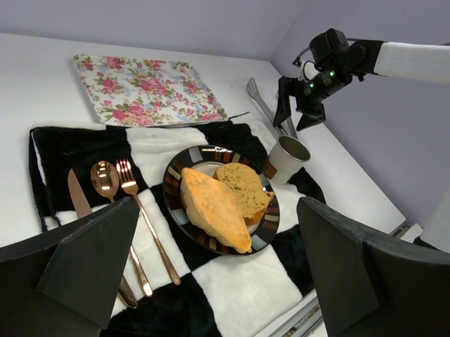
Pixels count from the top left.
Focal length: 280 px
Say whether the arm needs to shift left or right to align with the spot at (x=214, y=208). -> left
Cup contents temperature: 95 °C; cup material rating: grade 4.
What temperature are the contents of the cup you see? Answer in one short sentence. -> The contents of the cup are at 95 °C.
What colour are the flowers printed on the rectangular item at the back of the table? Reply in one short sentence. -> The flowers are mostly pink.
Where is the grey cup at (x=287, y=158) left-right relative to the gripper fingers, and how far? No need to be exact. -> right 5 inches
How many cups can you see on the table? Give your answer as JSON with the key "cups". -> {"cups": 1}
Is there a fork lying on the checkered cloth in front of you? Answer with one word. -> Yes
